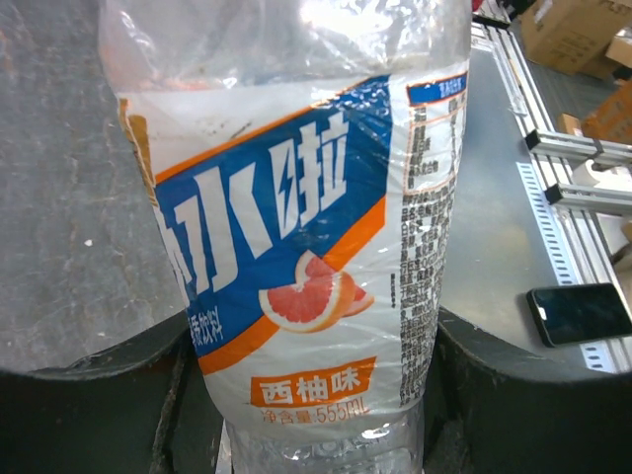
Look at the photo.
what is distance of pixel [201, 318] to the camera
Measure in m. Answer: 0.075m
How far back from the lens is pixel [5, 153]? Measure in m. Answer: 0.414m
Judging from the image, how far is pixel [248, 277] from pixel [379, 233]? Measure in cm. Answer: 2.4cm
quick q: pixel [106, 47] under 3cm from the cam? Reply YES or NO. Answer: NO
